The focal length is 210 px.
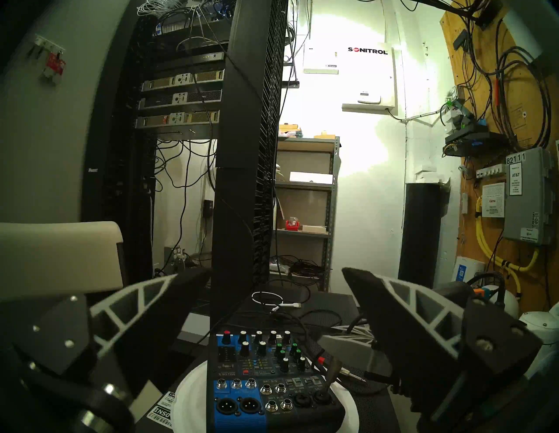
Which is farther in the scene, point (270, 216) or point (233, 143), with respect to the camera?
point (270, 216)

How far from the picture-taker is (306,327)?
0.480 m

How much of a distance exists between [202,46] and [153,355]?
1106 millimetres

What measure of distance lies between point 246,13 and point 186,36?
1.168ft

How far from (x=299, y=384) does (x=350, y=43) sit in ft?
8.189

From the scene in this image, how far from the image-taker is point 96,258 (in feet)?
1.819

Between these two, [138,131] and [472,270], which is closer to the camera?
[138,131]

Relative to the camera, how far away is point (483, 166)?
978 mm

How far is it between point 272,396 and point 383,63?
2423mm

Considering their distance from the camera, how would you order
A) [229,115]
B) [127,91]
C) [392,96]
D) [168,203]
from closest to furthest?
[229,115] → [127,91] → [168,203] → [392,96]

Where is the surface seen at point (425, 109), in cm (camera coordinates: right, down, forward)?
(127.6, -91.7, 165.7)

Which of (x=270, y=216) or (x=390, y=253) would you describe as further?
(x=390, y=253)

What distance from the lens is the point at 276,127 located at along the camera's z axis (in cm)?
93.0

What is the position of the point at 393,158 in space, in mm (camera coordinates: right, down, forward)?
(1033, -505, 1826)

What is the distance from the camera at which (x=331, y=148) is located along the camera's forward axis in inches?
68.58

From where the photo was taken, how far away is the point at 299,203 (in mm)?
1949

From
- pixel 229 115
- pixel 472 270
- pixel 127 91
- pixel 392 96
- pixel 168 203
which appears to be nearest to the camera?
pixel 229 115

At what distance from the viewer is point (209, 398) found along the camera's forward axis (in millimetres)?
193

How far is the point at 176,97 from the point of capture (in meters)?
0.834

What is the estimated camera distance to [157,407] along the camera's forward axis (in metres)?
0.223

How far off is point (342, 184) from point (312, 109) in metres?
0.755

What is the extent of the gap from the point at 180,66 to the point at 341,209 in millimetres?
1584

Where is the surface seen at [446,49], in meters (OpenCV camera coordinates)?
(1.295, -1.276, 1.258)
